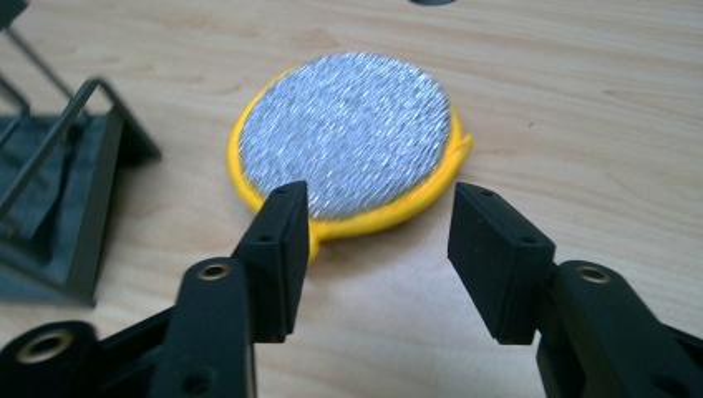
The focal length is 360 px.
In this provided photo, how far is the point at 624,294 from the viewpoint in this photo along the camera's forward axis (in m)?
0.063

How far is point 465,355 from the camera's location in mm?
141

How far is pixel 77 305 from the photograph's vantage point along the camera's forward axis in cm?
16.5

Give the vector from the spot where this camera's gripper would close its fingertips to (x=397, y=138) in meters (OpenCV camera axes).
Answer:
(0.012, -0.034, 0.053)

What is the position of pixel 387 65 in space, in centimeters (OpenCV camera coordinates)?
(1.9, -7.0, 18.9)

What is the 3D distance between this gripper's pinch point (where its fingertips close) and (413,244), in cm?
6.2

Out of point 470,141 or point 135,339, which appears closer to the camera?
point 135,339

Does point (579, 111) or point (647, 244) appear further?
point (579, 111)

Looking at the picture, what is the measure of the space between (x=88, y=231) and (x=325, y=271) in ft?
0.370

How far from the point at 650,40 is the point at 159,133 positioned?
320 mm

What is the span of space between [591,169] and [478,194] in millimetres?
124

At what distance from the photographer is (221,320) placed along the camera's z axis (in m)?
0.057

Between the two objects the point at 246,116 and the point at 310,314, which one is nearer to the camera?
the point at 310,314

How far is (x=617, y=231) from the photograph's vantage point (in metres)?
0.162

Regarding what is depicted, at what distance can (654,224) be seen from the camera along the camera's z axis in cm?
16.3

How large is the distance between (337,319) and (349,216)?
44 mm

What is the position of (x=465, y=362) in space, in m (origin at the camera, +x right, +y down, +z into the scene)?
(0.044, 0.064, 0.140)

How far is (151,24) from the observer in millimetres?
306

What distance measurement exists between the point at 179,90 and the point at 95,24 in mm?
147

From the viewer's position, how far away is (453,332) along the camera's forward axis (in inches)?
5.75

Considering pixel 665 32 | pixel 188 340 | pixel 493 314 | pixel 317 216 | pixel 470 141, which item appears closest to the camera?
pixel 188 340

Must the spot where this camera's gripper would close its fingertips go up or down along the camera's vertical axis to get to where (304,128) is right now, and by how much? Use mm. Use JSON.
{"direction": "up", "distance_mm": 40}

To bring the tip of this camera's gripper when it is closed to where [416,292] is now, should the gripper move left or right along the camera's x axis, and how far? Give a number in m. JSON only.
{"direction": "right", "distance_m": 0.020}

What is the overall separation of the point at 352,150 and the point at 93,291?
0.140m

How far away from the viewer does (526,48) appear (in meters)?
0.238

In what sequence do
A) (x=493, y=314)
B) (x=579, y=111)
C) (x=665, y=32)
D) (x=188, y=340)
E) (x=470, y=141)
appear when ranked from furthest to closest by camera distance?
1. (x=665, y=32)
2. (x=579, y=111)
3. (x=470, y=141)
4. (x=493, y=314)
5. (x=188, y=340)

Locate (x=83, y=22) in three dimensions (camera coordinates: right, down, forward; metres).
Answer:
(-0.239, -0.158, 0.320)
